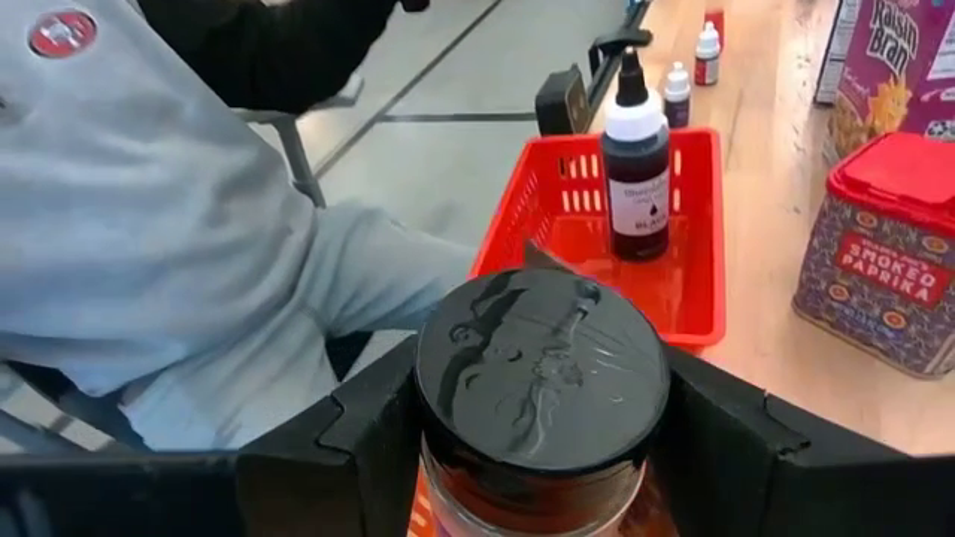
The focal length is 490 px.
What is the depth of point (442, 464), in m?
0.082
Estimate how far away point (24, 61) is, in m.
0.450
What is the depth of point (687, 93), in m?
0.364
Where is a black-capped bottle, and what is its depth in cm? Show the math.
Position in the image: (637, 166)
Opposite edges: (603, 156), (669, 156)
Span in pixels = 669 - 603 = 66 px
True span ≈ 3.3 cm
Distance = focal length * true span / span in pixels = 490 * 3.3 / 66 = 24.5 cm
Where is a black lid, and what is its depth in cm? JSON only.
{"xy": [540, 379], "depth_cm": 8.0}
